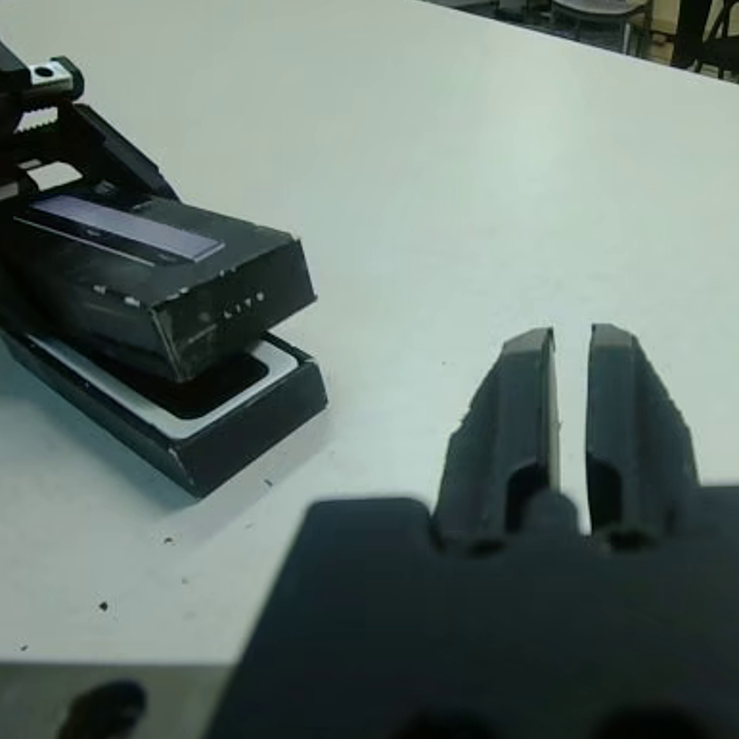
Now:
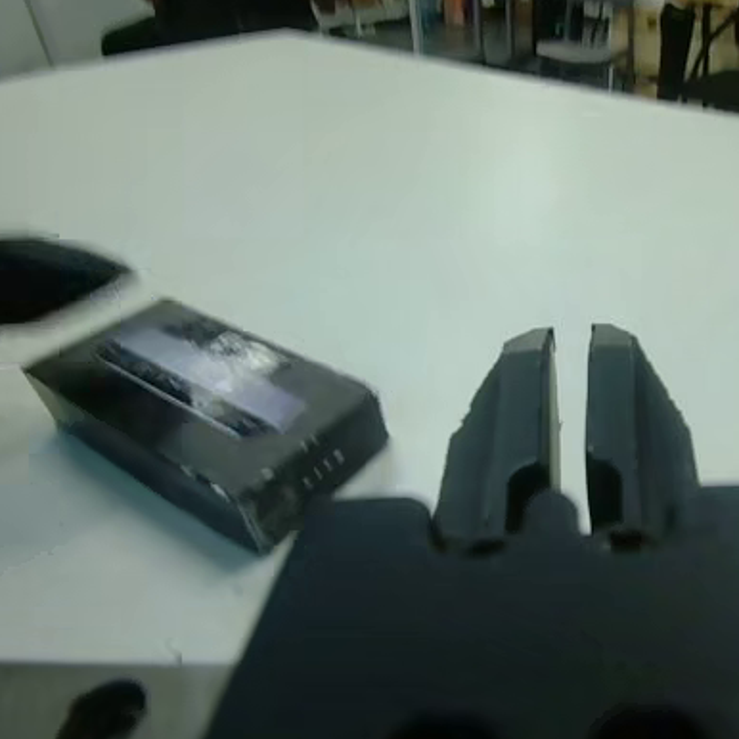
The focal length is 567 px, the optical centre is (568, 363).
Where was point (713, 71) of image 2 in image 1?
[732, 34]
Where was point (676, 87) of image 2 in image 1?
[693, 50]
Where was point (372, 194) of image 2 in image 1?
[368, 145]
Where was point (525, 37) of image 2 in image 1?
out of view
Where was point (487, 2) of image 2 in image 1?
out of view
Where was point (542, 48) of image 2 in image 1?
out of view
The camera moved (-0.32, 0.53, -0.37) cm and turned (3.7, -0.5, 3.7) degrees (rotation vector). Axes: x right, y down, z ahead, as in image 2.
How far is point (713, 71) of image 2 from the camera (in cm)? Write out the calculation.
Same point in image 1: (732, 34)
Lens distortion: small
Without the rotation = (732, 34) rotated by (-3.7, 0.5, -3.7) degrees = (712, 71)
Disparity in x = 712 - 713 = -1 px, too small to triangulate
Estimated depth: about 228.5 cm
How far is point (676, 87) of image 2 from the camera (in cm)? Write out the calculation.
Same point in image 1: (693, 50)
Lens distortion: small
Without the rotation = (693, 50) rotated by (-3.7, 0.5, -3.7) degrees = (675, 88)
Disparity in x = 675 - 676 = -1 px, too small to triangulate
Estimated depth: about 209.8 cm
